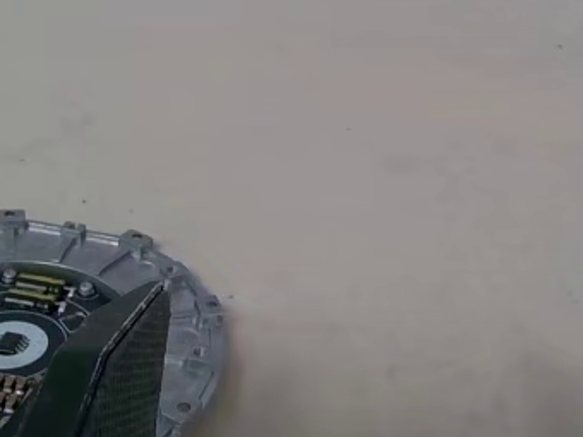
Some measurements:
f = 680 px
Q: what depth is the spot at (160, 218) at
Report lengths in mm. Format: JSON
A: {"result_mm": 182}
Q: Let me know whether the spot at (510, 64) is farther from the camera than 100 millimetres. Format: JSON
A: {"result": true}
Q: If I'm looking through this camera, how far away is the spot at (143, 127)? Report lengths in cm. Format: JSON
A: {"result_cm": 21.0}
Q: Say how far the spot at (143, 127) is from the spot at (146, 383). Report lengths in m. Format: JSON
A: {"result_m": 0.133}
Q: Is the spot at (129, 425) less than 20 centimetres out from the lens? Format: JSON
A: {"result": true}
